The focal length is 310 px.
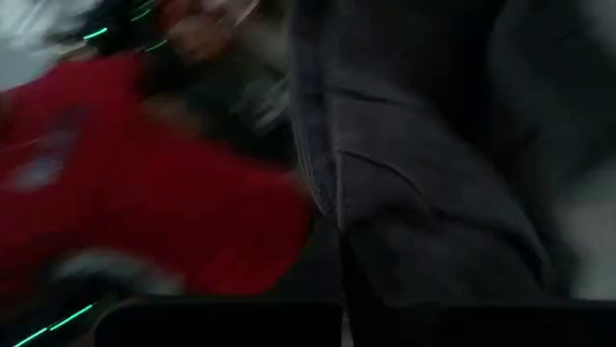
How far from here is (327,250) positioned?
0.08 meters

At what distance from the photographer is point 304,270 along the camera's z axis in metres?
0.07

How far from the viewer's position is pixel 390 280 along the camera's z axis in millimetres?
63

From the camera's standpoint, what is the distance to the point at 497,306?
35mm

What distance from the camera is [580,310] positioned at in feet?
0.11

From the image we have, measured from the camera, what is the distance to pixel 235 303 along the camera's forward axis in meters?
0.04

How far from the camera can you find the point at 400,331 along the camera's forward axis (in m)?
0.05
